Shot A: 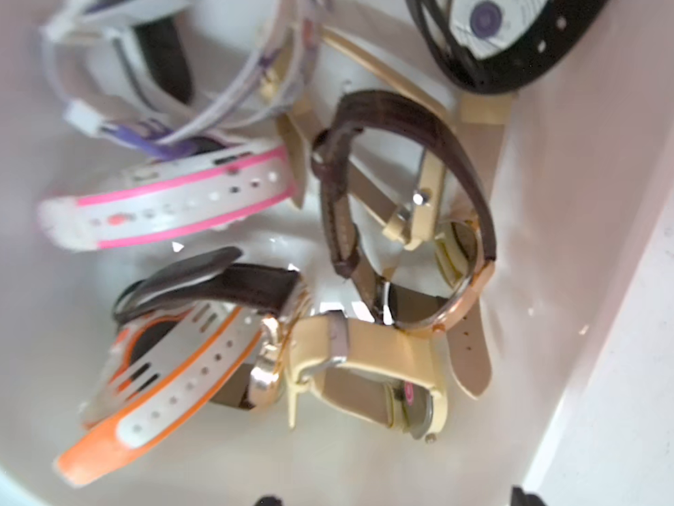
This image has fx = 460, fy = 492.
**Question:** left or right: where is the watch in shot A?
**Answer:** left

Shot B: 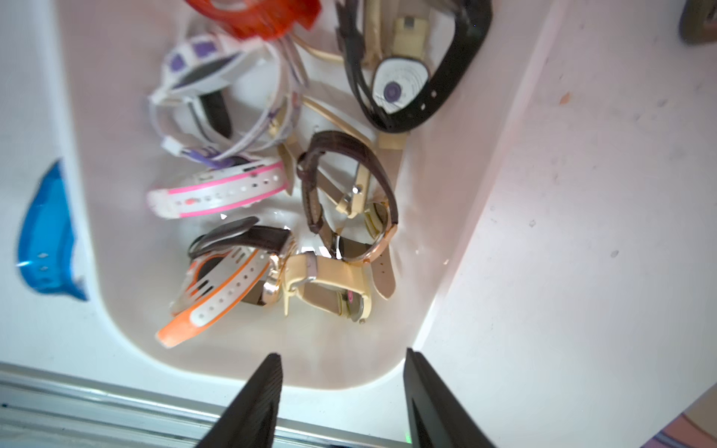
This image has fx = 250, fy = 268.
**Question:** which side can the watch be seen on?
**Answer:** left

